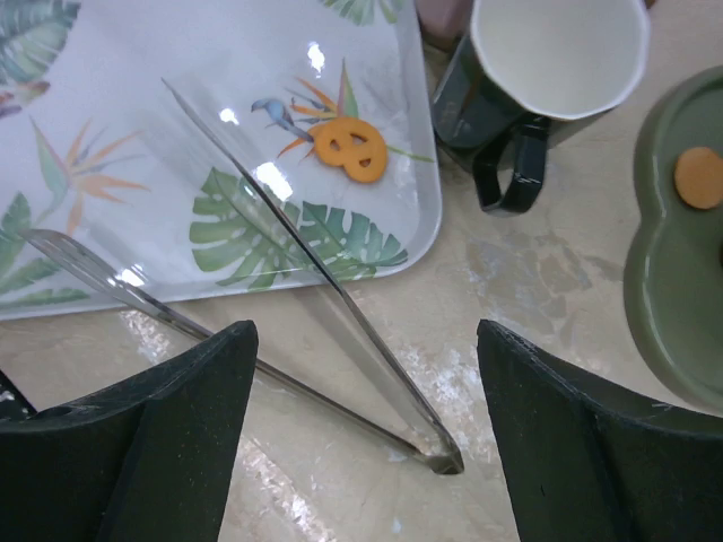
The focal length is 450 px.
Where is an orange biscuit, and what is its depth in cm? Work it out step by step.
Position in the image: (698, 168)
Edges: (698, 147), (698, 208)
Apparent size = 208 − 147 = 61 px
Actual size ≈ 4.4 cm
Depth = focal length × actual size / apparent size = 450 × 4.4 / 61 = 32.5 cm
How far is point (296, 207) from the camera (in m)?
0.281
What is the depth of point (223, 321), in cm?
27.5
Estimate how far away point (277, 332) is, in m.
0.278
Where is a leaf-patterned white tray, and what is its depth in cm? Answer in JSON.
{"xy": [106, 166], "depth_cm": 27.1}
